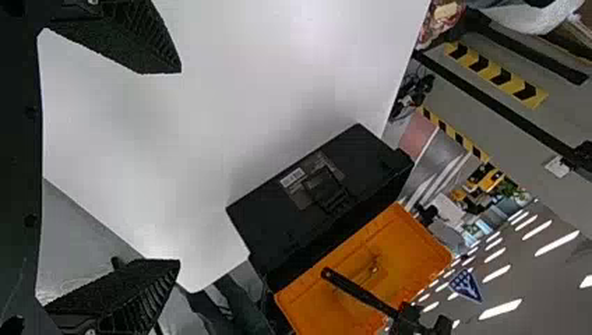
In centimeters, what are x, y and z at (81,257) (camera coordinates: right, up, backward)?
(-111.3, -47.5, -155.6)

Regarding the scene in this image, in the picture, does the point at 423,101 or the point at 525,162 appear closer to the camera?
the point at 525,162

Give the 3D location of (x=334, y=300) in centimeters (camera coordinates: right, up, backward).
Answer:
(8.2, -29.1, -65.1)

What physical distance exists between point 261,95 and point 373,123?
36.4 cm

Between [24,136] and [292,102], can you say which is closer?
[24,136]

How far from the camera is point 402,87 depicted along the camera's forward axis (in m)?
2.403

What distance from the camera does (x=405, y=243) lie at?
705 millimetres

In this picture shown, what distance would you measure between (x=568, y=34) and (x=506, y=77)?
22.06 inches

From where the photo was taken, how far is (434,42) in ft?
7.229

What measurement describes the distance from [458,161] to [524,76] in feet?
15.915

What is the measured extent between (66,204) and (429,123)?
347.1cm

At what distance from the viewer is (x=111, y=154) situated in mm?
334

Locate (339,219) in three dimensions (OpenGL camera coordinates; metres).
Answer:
(0.099, -0.122, -0.688)

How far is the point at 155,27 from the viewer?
17.5 cm

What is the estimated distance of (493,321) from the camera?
17.309ft

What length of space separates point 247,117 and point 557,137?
8.179ft

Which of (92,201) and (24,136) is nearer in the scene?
(24,136)

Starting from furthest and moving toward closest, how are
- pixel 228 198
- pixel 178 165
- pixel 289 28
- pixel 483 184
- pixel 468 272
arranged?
pixel 483 184
pixel 468 272
pixel 228 198
pixel 178 165
pixel 289 28

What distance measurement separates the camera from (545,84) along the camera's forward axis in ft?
6.760

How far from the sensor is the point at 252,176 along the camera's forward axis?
21.32 inches

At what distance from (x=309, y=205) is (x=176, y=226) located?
229 mm

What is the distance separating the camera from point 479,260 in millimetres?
9152

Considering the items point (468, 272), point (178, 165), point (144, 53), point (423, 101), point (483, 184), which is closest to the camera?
point (144, 53)
